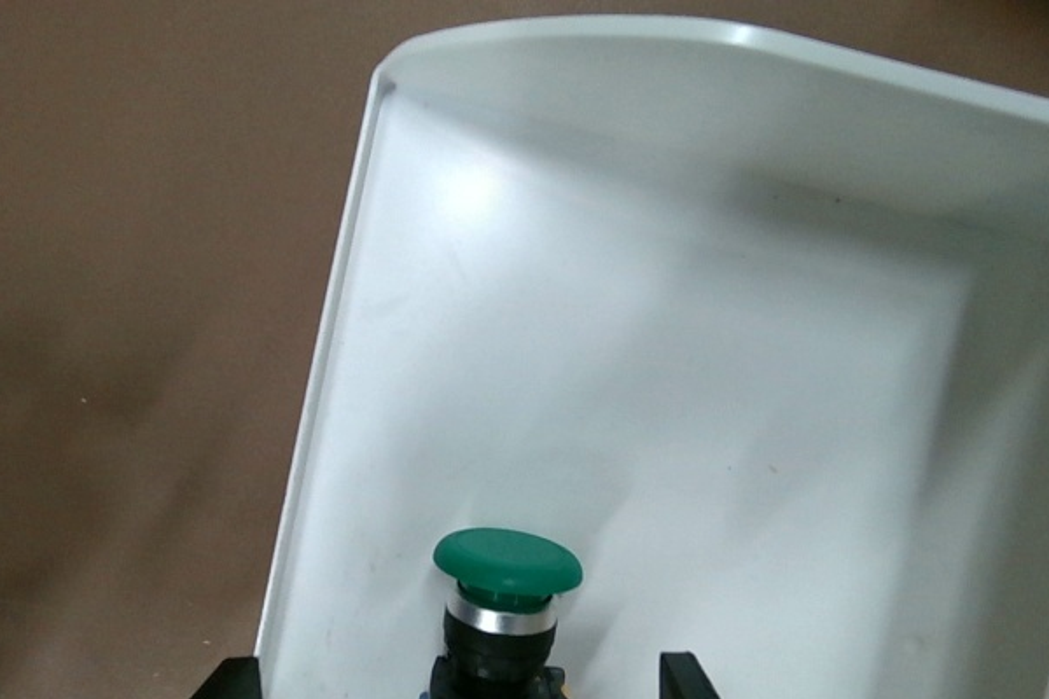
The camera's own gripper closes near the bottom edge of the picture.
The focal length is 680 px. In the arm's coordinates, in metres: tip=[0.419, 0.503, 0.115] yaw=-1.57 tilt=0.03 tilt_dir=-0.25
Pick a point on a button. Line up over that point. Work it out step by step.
Button: pixel (499, 675)
Spot straight below the gripper: (461, 668)
Offset right in the image ≈ 0.009 m
Offset up in the image ≈ -0.001 m
Image right, in the arm's axes = (cos(yaw), sin(yaw)) = (cos(-1.57), sin(-1.57)) = (0.001, -1.000)
Image up, in the arm's axes = (-sin(yaw), cos(yaw)) = (1.000, 0.001)
Move = offset right × image right + offset up × image up = 0.009 × (0.001, -1.000) + (-0.001) × (1.000, 0.001) = (-0.001, -0.009) m
New position = tip + move = (0.419, 0.503) + (-0.001, -0.009) = (0.418, 0.494) m
Length of the move = √((-0.001)² + (-0.009)²) = 0.009 m
Lined up before moving (within 0.02 m)? 0.009 < 0.02, so yes
